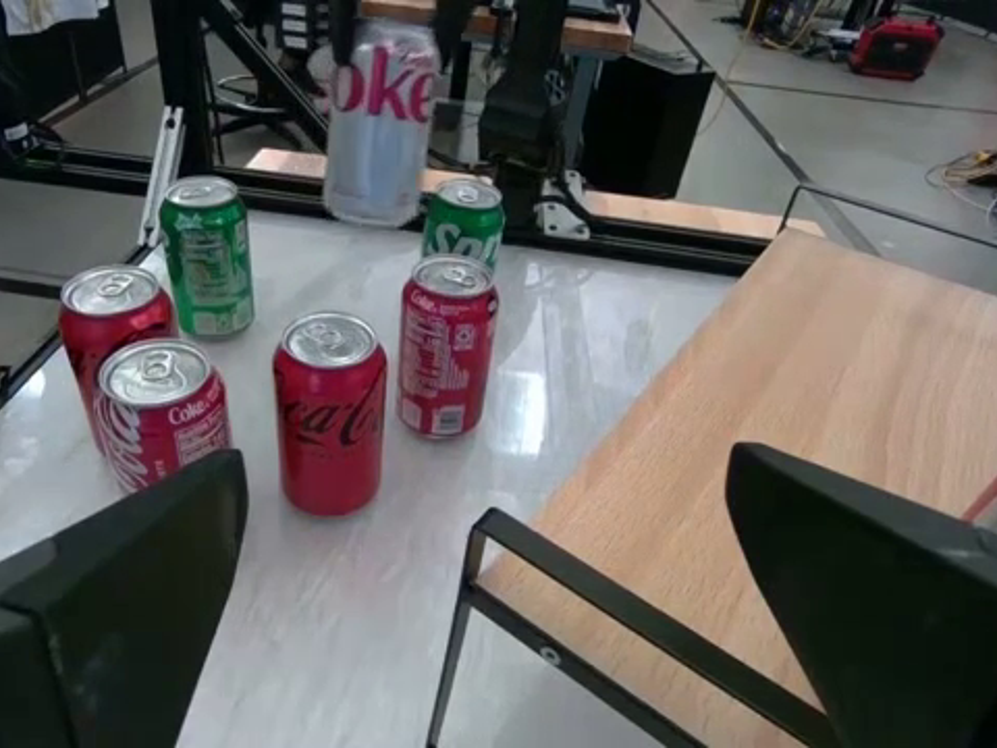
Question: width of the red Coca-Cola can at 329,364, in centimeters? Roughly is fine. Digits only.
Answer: 6

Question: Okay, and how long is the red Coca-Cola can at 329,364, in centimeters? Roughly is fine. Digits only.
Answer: 13

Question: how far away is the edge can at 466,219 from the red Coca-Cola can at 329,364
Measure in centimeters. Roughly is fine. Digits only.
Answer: 22

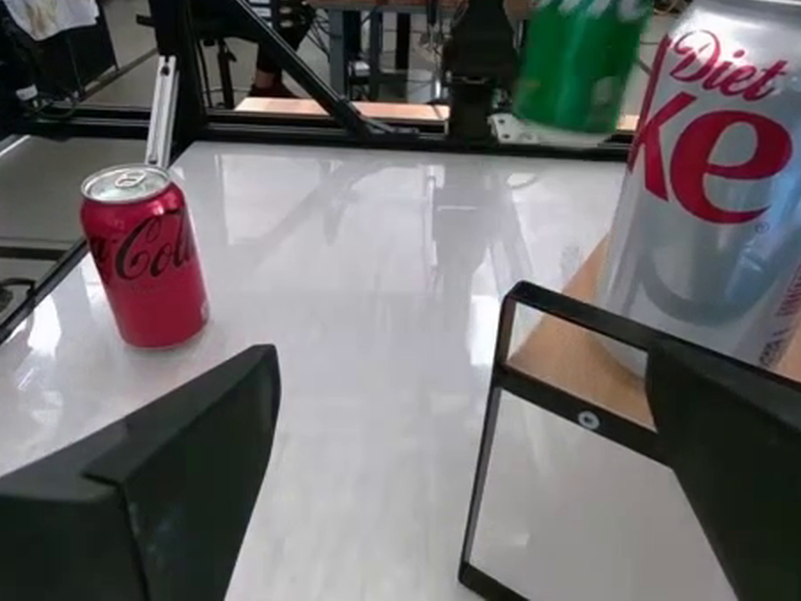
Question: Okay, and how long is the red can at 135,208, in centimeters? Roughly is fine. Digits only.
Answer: 13

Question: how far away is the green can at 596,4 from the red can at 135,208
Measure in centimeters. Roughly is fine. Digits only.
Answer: 30

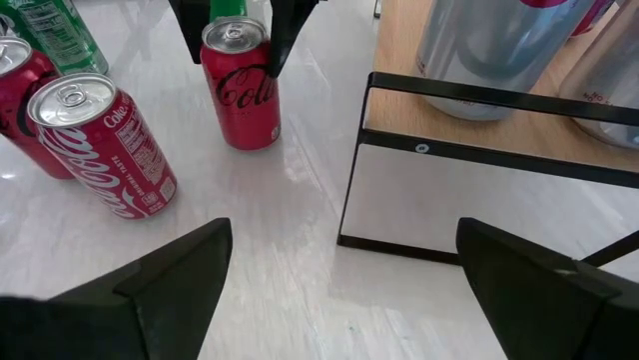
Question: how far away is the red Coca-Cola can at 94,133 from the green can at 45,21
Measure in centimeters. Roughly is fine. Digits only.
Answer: 22

